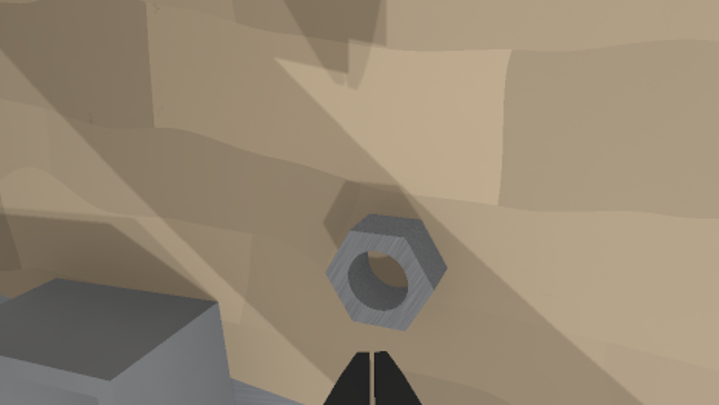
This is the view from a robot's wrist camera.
Q: What's the camera depth reading for the nut seen at (368, 287)? No need to be exact.
A: 180 mm
Q: Less than 400 mm from the camera: is that where the surface at (365, 227) is? (yes/no)
A: yes
Q: distance from camera to the surface at (539, 79)? No need to be exact.
A: 146 mm
Q: Give the depth of the bin seen at (102, 354) relative to the camera. No need to be exact.
A: 190 mm
Q: Give me the depth of the surface at (123, 137). No need to be exact.
A: 215 mm
Q: What is the distance between the surface at (365, 227) and the nut seen at (368, 287), measured point to point? No need to be exact.
A: 24 mm
